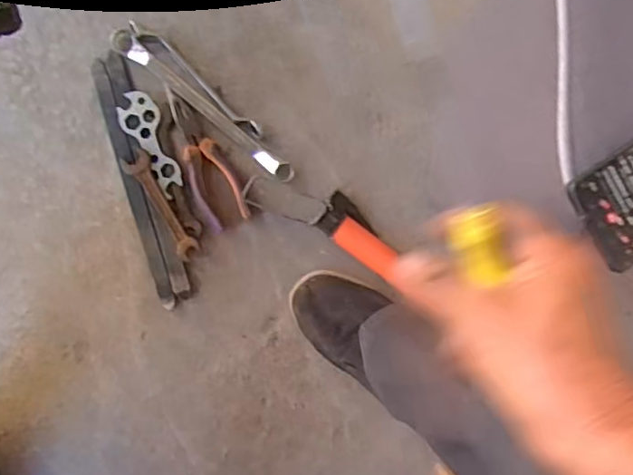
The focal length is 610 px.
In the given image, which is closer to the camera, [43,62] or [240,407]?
[43,62]

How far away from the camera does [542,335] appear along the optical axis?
24.9 cm

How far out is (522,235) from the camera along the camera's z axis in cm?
28.6

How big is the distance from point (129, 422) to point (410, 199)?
0.420 metres

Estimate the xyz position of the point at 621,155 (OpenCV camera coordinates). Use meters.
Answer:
(0.218, -0.059, 0.436)

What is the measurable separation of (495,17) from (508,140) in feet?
0.470

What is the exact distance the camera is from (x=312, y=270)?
0.733 m

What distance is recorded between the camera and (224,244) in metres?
0.704

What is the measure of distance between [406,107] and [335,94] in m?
0.086

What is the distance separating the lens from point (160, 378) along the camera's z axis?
70.3cm

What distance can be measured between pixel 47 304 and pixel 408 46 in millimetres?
508

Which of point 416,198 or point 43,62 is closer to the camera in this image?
point 43,62

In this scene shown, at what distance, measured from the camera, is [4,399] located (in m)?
0.674

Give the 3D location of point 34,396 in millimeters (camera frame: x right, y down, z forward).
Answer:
(-315, 178, 680)

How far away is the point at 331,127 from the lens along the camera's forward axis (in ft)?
2.381

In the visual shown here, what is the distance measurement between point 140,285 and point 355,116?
1.048 feet

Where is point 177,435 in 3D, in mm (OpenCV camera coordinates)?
(-163, 233, 715)

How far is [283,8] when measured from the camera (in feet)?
2.290

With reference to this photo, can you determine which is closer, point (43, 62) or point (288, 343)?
point (43, 62)

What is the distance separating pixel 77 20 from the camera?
0.653m

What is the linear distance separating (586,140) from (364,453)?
48.2 centimetres
